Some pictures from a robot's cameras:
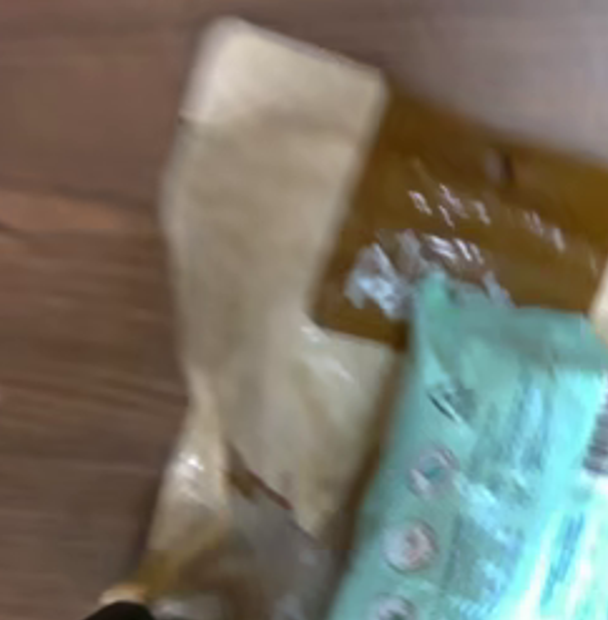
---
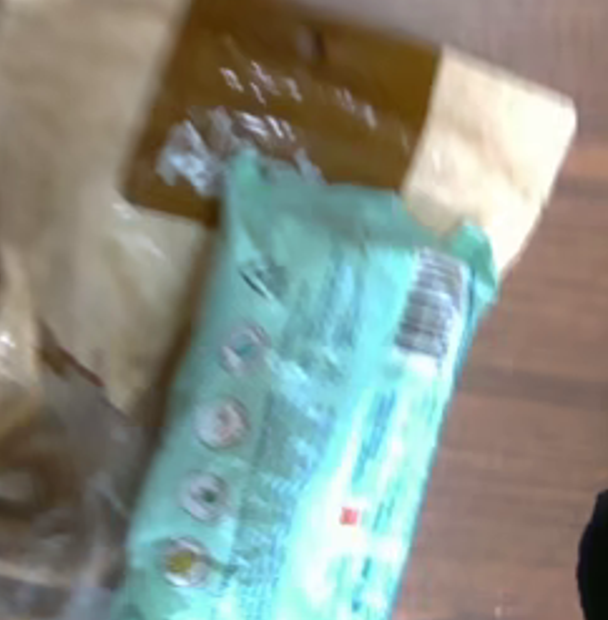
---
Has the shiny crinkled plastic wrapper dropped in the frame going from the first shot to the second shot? no
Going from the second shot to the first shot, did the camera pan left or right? left
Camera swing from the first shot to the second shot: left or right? right
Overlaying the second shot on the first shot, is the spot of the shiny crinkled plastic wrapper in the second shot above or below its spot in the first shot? above
